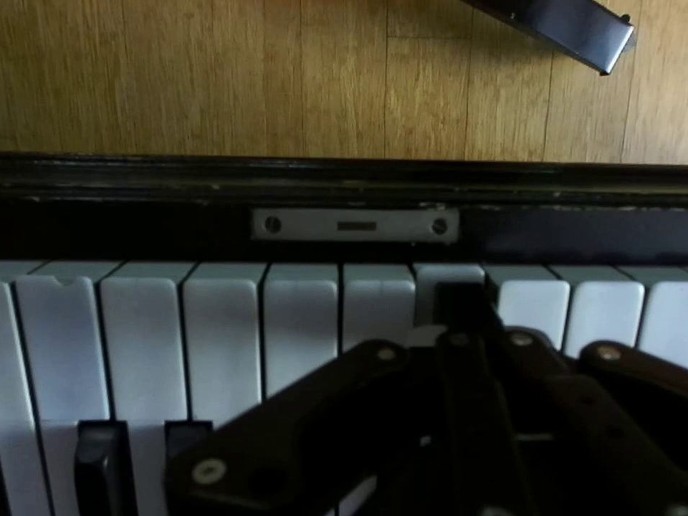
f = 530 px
[INFO] black strip position in the image: (615, 233)
[INFO] larger camera distance the metal plate or the spot at pixel (373, 53): spot at pixel (373, 53)
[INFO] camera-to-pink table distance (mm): no pink table in view
[INFO] the spot at pixel (75, 375) camera range (mm): 163
